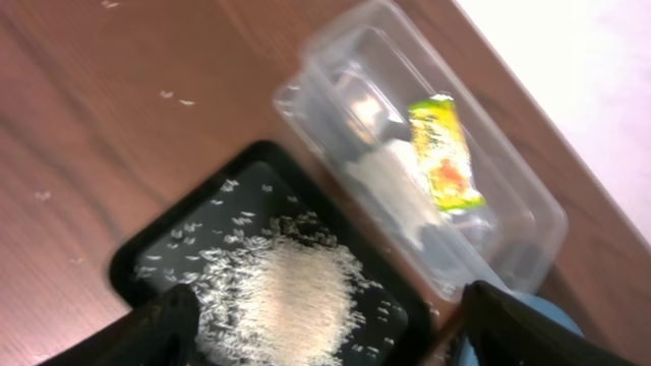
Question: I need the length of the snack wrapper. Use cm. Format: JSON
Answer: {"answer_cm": 13.2}

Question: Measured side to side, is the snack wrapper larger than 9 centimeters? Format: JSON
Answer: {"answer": false}

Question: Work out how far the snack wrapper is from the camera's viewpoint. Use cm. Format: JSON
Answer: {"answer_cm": 37.0}

